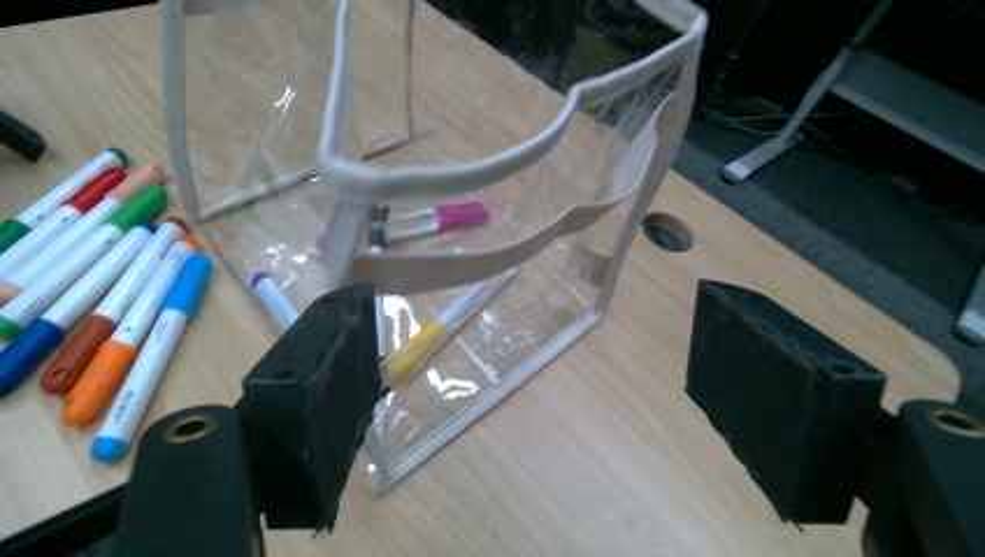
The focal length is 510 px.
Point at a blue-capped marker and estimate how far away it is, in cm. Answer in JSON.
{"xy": [180, 305], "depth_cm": 30.7}
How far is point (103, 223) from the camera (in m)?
0.34
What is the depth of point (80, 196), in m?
0.34
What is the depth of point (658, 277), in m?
0.42
